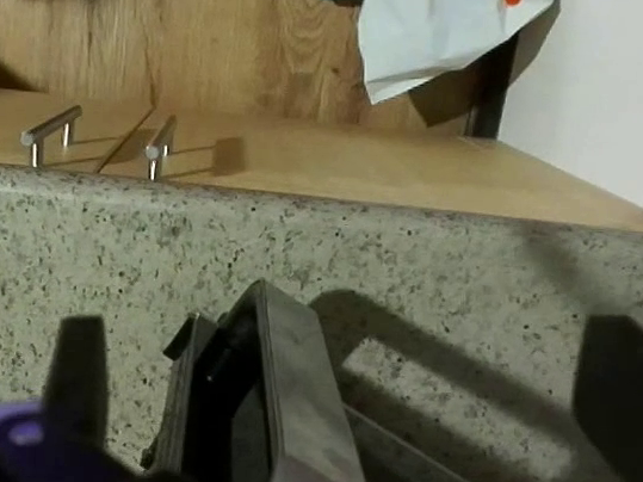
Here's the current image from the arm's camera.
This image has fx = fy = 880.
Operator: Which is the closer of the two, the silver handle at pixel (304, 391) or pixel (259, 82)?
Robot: The silver handle at pixel (304, 391)
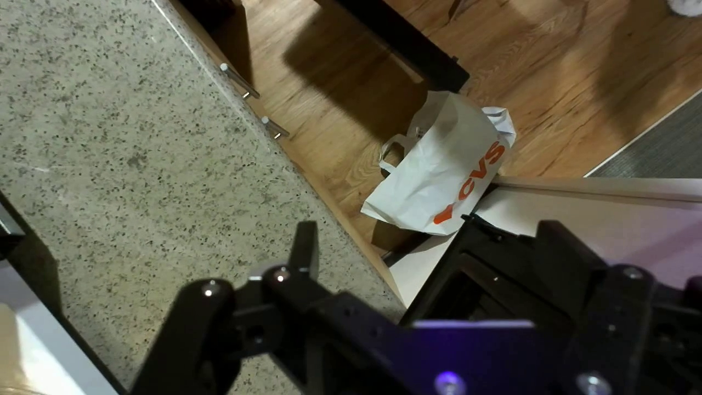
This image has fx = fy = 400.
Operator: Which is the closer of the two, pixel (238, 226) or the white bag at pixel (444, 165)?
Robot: Pixel (238, 226)
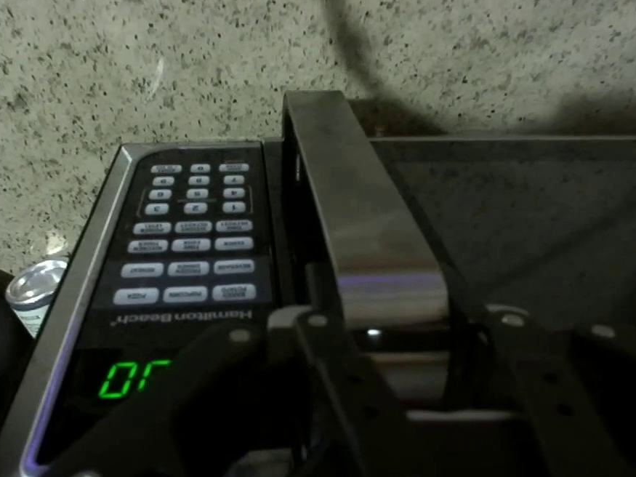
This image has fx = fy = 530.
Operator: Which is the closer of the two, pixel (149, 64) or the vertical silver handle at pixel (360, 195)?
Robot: The vertical silver handle at pixel (360, 195)
